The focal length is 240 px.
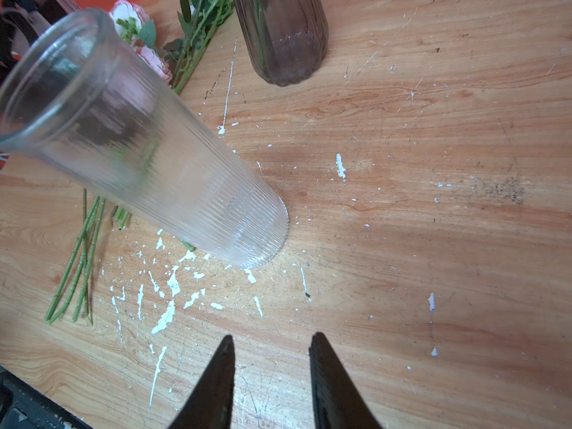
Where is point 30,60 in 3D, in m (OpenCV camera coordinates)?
(-0.121, -0.068, 0.106)

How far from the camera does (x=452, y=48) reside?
0.870ft

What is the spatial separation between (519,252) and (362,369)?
146 mm

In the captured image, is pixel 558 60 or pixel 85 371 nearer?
pixel 558 60

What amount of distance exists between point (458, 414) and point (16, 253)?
616 mm

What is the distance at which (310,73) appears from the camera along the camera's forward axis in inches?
12.19

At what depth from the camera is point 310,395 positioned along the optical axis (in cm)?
20.5

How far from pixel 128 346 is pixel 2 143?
258 mm

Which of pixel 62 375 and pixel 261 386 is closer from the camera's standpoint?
pixel 261 386

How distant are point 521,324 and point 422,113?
0.18 metres

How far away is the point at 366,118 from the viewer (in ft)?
0.89

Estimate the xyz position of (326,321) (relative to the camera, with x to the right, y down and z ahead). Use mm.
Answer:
(35, 88, 218)

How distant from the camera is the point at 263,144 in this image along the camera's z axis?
302mm

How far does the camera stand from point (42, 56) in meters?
0.11

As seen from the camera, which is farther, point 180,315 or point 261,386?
point 180,315

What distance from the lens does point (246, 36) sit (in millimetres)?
284

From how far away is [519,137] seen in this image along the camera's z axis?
21.9cm
